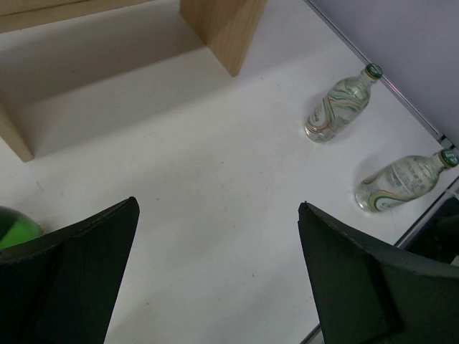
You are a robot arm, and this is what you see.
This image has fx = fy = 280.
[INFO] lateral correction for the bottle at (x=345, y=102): right
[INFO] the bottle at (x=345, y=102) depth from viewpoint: 447mm
